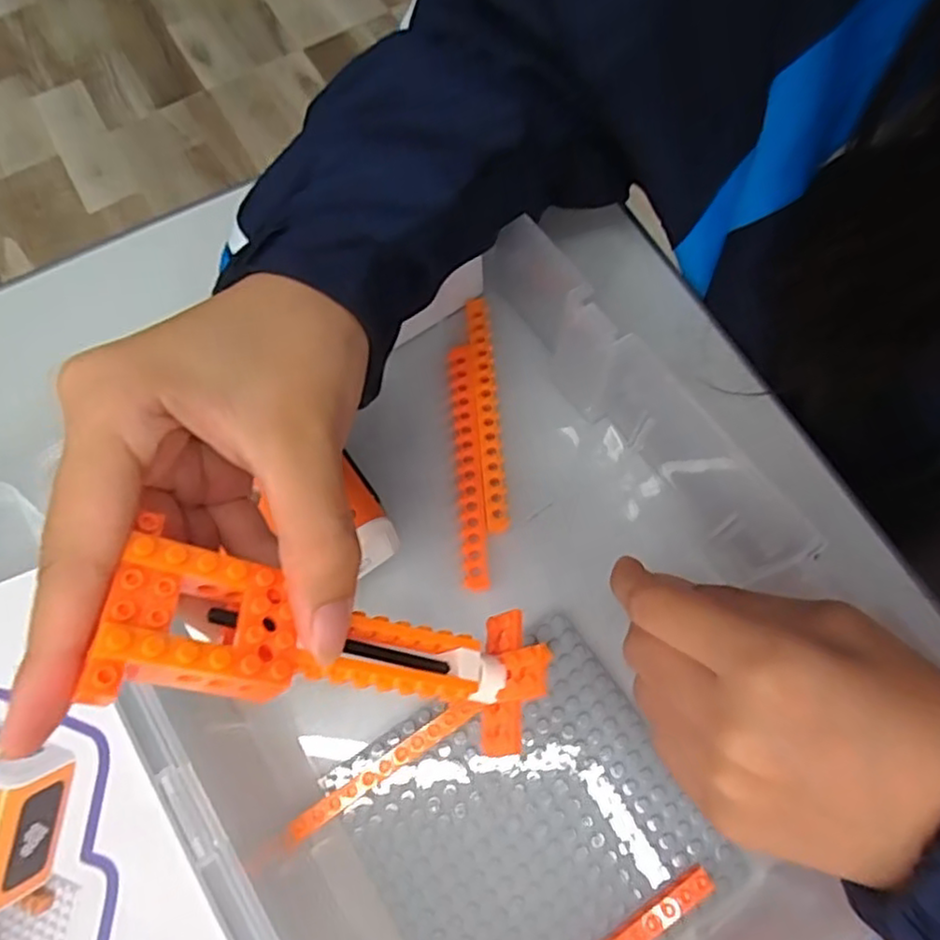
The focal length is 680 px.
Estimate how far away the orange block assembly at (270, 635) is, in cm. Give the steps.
Edge pixels: (102, 608), (550, 665)
Physical span ≈ 12.9 cm
Span in pixels = √((550 - 102)² + (665 - 608)²) = 452 px
Distance = focal length × physical span / span in pixels = 680 × 12.9 / 452 = 19.4 cm
